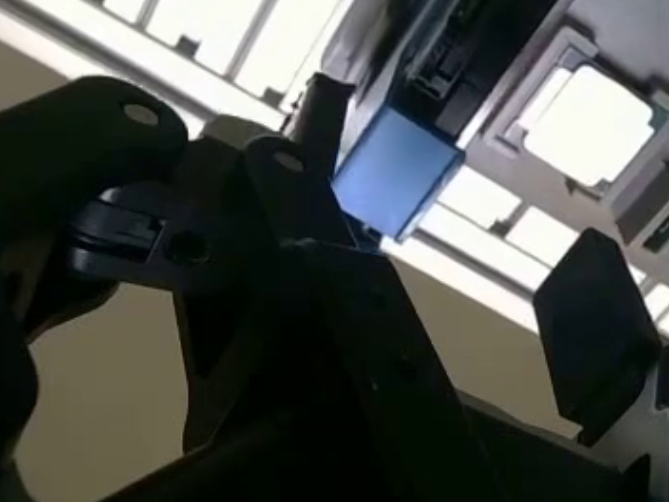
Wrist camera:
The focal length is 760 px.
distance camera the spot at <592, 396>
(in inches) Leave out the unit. 4.8
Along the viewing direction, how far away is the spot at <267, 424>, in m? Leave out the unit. 0.083
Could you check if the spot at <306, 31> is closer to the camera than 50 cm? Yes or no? yes
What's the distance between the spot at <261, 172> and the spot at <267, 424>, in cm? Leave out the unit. 3.9
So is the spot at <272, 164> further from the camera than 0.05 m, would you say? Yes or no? yes
